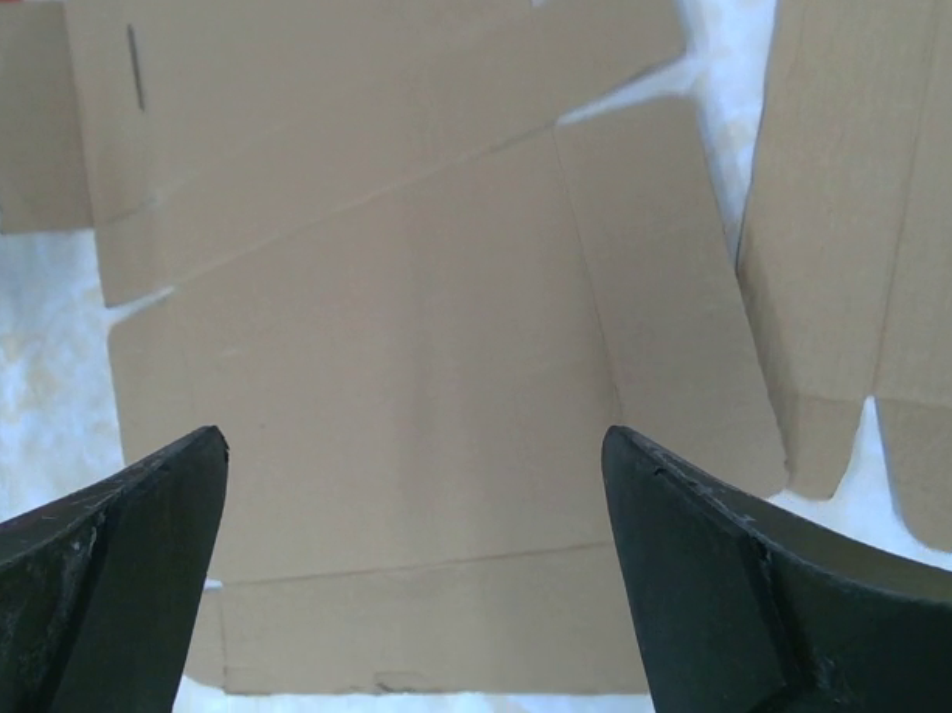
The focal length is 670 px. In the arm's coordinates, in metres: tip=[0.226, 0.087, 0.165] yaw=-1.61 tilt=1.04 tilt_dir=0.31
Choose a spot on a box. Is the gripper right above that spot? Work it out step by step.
Box: pixel (438, 263)
Where the gripper would land: (606, 420)
Error right in the image: about -0.079 m
Error up in the image: about 0.074 m
Image right, in the arm's axes = (cos(yaw), sin(yaw)) = (cos(-1.61), sin(-1.61)) = (-0.039, -0.999)
Image up, in the arm's axes = (-sin(yaw), cos(yaw)) = (0.999, -0.039)
Move = error right * image right + error up * image up = -0.079 * (-0.039, -0.999) + 0.074 * (0.999, -0.039) = (0.077, 0.076) m
Target = tip + move = (0.226, 0.087) + (0.077, 0.076) = (0.303, 0.163) m
Distance to move = sqrt(0.077^2 + 0.076^2) = 0.108 m
Lined up (within 0.02 m)? 0.108 >= 0.02, so no
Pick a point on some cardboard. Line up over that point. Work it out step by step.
Cardboard: pixel (918, 229)
Where the gripper would land: (606, 420)
Error right in the image: about 0.110 m
Error up in the image: about 0.067 m
Image right, in the arm's axes = (cos(yaw), sin(yaw)) = (cos(-1.61), sin(-1.61)) = (-0.039, -0.999)
Image up, in the arm's axes = (-sin(yaw), cos(yaw)) = (0.999, -0.039)
Move = error right * image right + error up * image up = 0.110 * (-0.039, -0.999) + 0.067 * (0.999, -0.039) = (0.063, -0.113) m
Target = tip + move = (0.226, 0.087) + (0.063, -0.113) = (0.289, -0.026) m
Distance to move = sqrt(0.063^2 + (-0.113)^2) = 0.129 m
Lined up before moving (within 0.02 m)? 0.129 >= 0.02, so no
